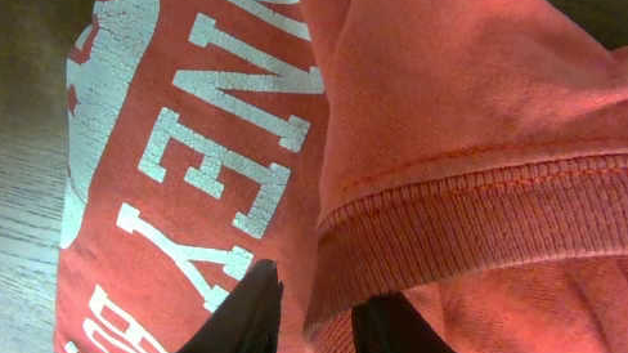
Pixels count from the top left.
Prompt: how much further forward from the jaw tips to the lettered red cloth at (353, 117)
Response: about 0.011 m

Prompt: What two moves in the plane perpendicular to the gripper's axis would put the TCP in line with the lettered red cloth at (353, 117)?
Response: 0.008 m right / 0.036 m up

